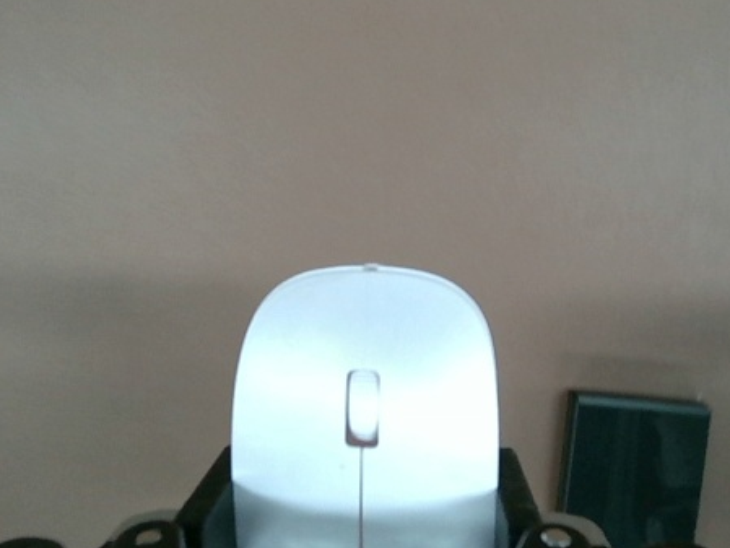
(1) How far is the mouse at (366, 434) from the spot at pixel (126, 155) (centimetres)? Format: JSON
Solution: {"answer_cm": 26.4}
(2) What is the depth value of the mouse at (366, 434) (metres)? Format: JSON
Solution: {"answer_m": 0.131}
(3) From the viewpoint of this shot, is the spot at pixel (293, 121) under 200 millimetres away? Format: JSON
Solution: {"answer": false}
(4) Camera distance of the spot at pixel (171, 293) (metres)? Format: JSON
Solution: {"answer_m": 0.345}
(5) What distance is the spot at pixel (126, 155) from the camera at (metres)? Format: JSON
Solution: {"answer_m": 0.341}
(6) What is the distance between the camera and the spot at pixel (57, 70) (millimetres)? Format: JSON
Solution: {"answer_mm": 341}
